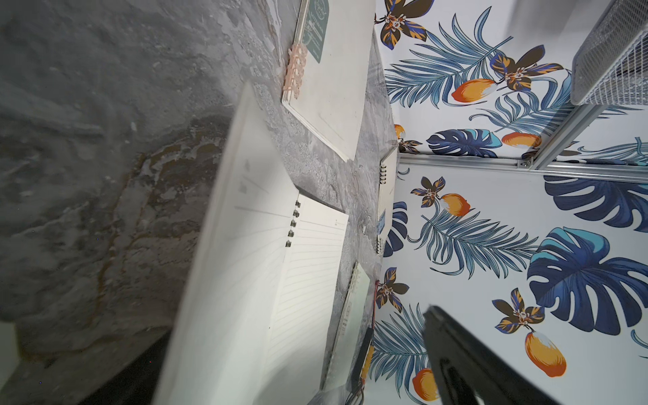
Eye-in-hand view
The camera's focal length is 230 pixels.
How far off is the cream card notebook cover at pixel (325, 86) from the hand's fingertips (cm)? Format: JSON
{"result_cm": 24}

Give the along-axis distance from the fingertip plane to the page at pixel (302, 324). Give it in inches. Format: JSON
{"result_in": 5}

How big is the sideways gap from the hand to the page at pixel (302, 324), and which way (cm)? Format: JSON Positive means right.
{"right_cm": -2}

